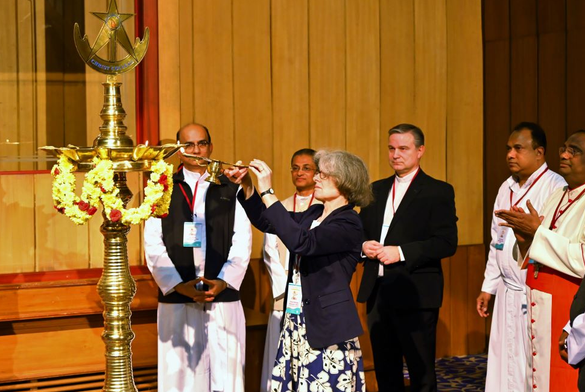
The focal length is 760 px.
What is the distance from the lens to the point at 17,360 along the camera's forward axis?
4069mm

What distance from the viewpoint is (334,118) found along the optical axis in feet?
18.2

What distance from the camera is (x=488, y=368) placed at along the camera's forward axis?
180 inches

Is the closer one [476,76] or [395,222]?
[395,222]

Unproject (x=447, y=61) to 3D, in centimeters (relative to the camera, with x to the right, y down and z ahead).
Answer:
(123, -107, 601)

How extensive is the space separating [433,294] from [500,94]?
11.5 feet

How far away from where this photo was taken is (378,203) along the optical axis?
4471 mm

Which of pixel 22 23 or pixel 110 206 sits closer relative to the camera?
pixel 110 206

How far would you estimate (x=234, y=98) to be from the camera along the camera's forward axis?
17.0 feet

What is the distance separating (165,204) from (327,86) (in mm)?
2768

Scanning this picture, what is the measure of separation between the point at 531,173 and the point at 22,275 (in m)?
3.08

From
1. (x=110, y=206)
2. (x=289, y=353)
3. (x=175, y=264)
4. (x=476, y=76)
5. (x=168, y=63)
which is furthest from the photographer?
(x=476, y=76)

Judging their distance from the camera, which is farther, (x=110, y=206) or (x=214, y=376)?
(x=214, y=376)

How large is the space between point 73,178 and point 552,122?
5.06 metres

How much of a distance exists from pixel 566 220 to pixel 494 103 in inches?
153

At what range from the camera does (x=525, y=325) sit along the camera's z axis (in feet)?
14.1

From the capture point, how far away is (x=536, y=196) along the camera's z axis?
439cm

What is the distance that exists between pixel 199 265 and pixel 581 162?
2039mm

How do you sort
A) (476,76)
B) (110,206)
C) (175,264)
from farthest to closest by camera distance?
(476,76), (175,264), (110,206)

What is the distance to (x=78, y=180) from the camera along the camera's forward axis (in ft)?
15.6

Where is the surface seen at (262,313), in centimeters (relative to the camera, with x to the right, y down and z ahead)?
(-20, 77, 493)

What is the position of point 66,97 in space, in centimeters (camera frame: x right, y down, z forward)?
(-144, -63, 483)

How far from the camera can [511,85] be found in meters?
7.08
